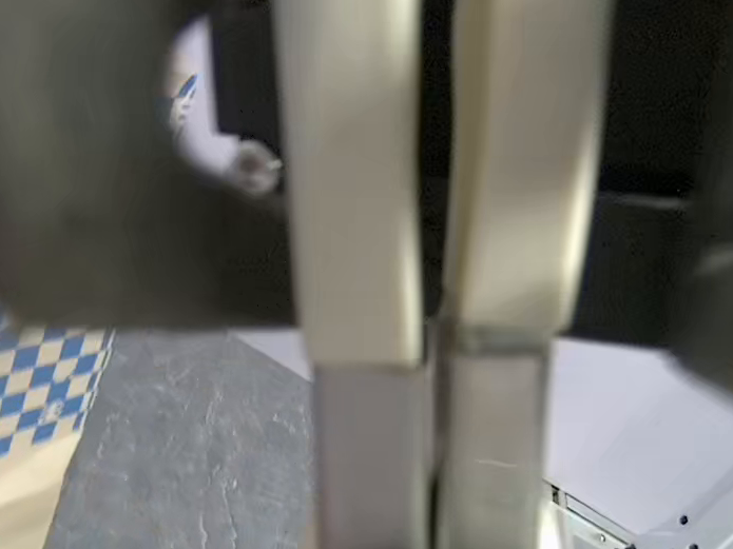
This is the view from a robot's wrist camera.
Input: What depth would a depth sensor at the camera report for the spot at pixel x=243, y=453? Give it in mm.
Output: 562 millimetres
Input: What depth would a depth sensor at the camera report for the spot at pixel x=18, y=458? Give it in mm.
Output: 328 millimetres
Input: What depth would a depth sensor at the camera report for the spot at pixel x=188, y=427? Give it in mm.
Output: 557 millimetres
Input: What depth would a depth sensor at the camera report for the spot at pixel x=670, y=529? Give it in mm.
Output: 419 millimetres
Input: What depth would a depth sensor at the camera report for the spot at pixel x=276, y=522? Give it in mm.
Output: 516 millimetres
